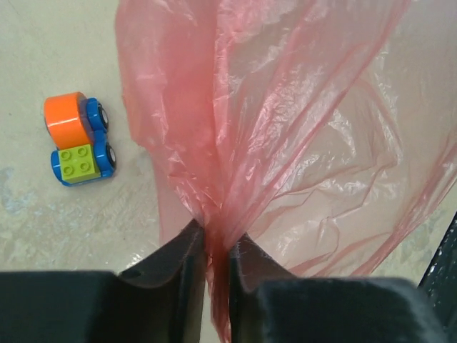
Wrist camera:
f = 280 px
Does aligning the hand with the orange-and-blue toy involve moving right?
no
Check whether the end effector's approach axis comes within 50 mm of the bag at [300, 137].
no
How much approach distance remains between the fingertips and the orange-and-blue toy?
120 mm along the approach axis.
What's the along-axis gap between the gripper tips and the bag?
Approximately 155 mm.
